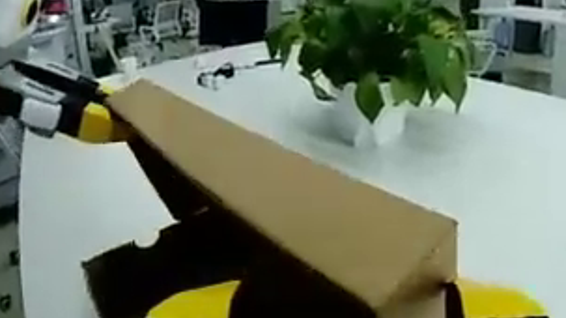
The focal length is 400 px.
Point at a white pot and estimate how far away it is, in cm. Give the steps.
Position in the image: (355, 130)
Opposite edges: (331, 115), (406, 115)
Size in pixels = 406 - 331 = 75 px
Physical size ~ 14.1 cm
Depth = focal length * physical size / size in pixels = 400 * 14.1 / 75 = 75.2 cm
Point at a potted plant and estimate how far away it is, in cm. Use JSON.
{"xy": [385, 49], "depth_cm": 62.5}
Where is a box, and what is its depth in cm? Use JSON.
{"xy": [264, 214], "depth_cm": 13.0}
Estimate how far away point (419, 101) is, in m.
0.674
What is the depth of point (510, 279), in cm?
38.4
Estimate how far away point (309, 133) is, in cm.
79.7
